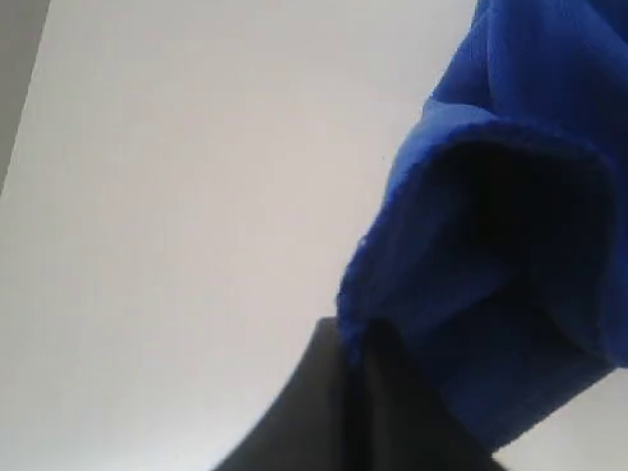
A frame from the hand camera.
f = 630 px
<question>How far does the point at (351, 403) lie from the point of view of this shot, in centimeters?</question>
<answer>9.5 cm</answer>
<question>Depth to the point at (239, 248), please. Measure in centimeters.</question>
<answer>33.1 cm</answer>
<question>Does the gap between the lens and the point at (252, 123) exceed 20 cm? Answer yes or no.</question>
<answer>yes</answer>
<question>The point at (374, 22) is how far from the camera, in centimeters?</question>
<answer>28.3 cm</answer>
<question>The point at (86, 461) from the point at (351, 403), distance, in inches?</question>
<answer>14.0 in</answer>
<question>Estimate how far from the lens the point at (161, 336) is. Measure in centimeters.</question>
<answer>36.5 cm</answer>
